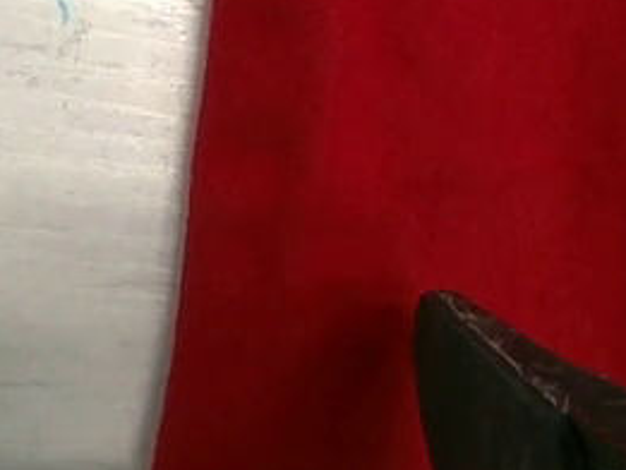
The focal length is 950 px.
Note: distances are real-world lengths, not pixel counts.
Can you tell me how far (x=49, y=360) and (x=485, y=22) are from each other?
90 mm

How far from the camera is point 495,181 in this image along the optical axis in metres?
0.16

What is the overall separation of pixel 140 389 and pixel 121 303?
16 mm

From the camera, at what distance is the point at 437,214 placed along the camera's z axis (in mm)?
161

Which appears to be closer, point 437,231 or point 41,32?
point 41,32

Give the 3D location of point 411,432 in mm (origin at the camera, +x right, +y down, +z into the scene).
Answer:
(17, 35, 170)

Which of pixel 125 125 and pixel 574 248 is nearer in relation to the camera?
pixel 125 125

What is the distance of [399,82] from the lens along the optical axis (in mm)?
154

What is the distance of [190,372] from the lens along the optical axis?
158mm

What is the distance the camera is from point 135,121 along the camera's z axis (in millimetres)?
148

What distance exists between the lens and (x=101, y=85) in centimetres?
14.6

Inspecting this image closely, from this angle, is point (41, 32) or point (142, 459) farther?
point (142, 459)

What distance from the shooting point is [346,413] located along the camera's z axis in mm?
167

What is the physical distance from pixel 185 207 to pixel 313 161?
0.02 m

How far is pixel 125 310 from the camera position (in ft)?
0.51

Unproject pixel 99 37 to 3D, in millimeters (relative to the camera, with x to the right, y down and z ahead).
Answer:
(-33, -31, 144)

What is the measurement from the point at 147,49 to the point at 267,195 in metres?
0.03

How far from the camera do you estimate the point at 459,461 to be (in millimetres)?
129

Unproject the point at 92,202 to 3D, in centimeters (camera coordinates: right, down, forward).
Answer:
(-3.6, -0.5, 14.9)

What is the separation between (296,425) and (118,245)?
44 millimetres
